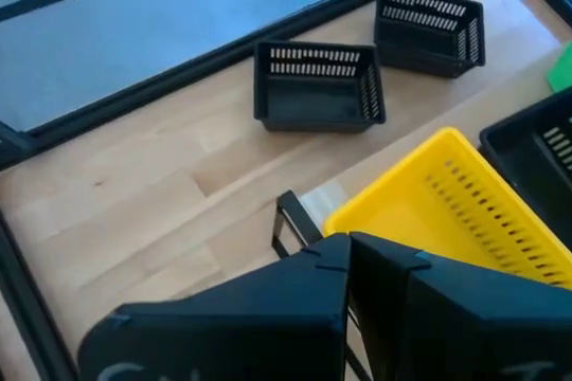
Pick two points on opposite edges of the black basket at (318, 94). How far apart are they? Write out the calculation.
Physical span ≈ 11.4 cm
Edges: (318, 132), (321, 44)
Apparent span = √((321 - 318)² + (132 - 44)²) = 88 px
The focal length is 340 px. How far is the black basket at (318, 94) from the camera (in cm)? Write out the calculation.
Depth = focal length · physical span / apparent span = 340 · 11.4 / 88 = 44.0 cm
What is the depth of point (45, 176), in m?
0.385
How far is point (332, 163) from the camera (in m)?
0.444
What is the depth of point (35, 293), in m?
0.341
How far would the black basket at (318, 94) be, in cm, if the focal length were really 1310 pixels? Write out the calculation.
Depth = focal length · physical span / apparent span = 1310 · 11.4 / 88 = 169.7 cm
